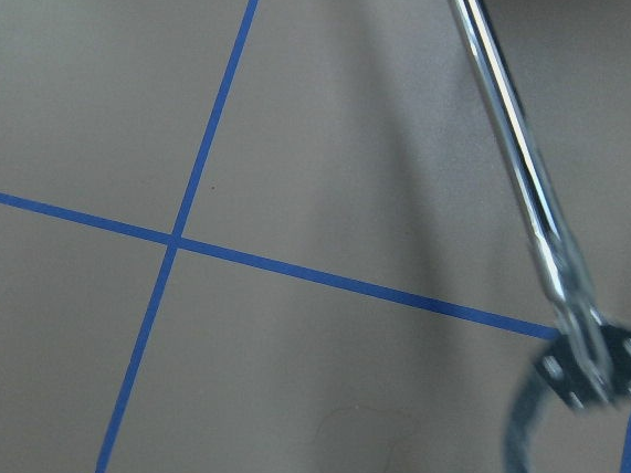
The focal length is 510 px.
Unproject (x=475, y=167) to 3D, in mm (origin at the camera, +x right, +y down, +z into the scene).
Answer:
(137, -59, 434)

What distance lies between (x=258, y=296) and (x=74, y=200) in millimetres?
208

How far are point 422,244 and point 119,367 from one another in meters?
0.285

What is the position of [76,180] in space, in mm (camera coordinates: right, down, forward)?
(-232, -54, 501)

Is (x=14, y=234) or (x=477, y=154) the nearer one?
(x=477, y=154)

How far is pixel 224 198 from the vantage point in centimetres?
46.9

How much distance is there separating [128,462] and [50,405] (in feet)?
0.300

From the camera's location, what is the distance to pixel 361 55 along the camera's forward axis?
474 millimetres

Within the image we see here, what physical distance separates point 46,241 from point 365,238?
304mm

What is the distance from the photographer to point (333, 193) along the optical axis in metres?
0.451

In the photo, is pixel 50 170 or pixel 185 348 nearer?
pixel 185 348

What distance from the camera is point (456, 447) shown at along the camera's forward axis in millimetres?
392

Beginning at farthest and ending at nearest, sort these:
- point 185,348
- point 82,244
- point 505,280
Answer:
point 82,244 → point 185,348 → point 505,280

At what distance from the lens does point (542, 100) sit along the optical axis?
1.429ft

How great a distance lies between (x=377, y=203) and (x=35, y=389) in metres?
0.348

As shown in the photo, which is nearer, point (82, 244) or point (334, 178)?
point (334, 178)

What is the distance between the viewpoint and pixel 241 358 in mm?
436

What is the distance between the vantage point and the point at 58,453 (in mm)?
447

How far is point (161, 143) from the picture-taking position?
1.616ft

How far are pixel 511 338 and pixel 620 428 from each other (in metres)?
0.099

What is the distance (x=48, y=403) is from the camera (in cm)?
45.9

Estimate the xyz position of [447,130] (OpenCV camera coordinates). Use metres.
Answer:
(0.115, -0.092, 0.445)

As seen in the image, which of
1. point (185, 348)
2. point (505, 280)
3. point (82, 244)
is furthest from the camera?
point (82, 244)
